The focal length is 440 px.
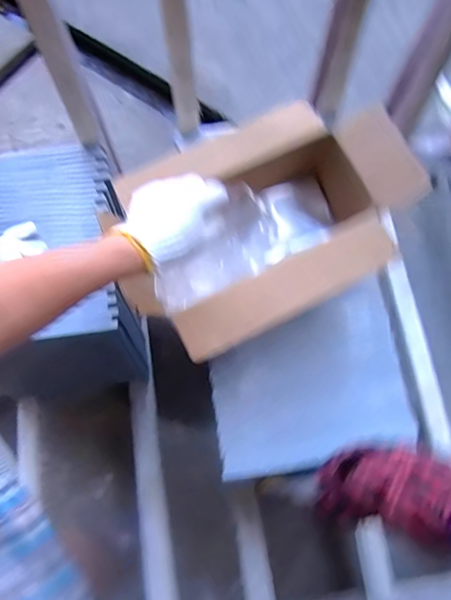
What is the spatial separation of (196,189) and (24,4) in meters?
0.379

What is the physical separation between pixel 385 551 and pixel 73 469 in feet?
2.494

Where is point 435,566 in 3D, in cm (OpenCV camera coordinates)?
(46.3, 58.8, 97.4)

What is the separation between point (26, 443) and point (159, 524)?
14.61 inches

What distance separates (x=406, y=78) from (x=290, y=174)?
0.363 m

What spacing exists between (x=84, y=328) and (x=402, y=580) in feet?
2.863

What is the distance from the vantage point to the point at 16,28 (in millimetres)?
1481

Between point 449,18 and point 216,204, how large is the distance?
2.104 ft

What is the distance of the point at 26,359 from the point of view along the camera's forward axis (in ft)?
3.283

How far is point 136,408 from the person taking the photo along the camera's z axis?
1.027 m

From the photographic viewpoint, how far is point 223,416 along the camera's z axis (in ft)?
2.299

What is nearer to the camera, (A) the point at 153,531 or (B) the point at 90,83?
(A) the point at 153,531

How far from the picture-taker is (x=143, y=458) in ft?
3.498

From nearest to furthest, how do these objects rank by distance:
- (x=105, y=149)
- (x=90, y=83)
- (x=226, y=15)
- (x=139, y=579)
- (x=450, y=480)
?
(x=450, y=480) < (x=105, y=149) < (x=139, y=579) < (x=90, y=83) < (x=226, y=15)

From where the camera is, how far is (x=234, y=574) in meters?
1.038

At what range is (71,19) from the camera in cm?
156.0

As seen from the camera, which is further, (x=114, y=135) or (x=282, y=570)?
(x=114, y=135)

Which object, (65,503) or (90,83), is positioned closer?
(65,503)

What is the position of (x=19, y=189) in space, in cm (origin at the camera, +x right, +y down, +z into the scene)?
(-37.9, -20.3, 81.2)

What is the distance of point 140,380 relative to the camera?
1.019 m

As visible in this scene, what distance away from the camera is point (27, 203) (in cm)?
81.9

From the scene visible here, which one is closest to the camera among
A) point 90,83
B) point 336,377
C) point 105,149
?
point 336,377

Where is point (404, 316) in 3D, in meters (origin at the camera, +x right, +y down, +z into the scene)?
(0.428, 0.041, 1.057)
